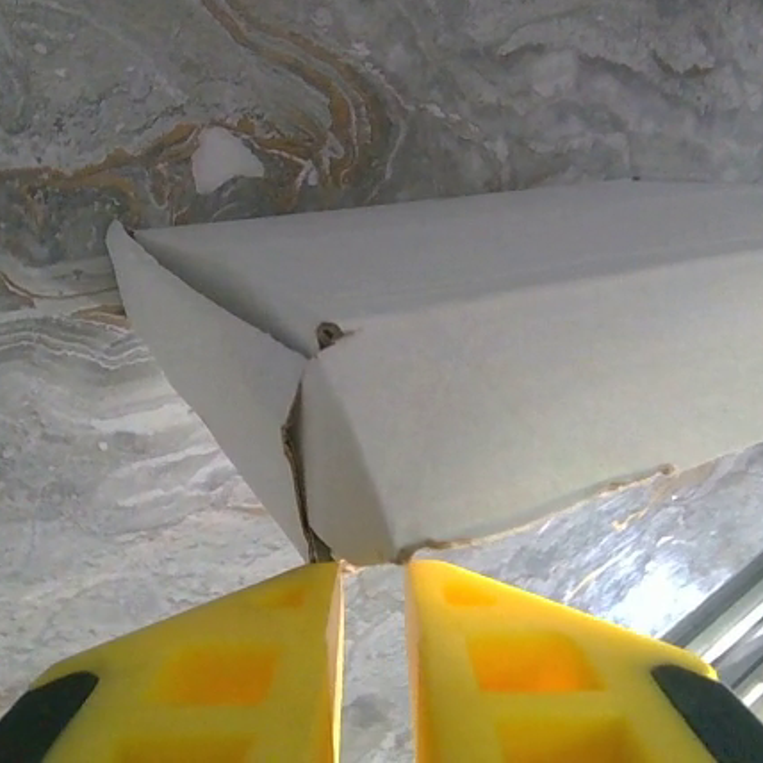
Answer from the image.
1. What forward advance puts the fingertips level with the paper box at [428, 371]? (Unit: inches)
0.7 inches
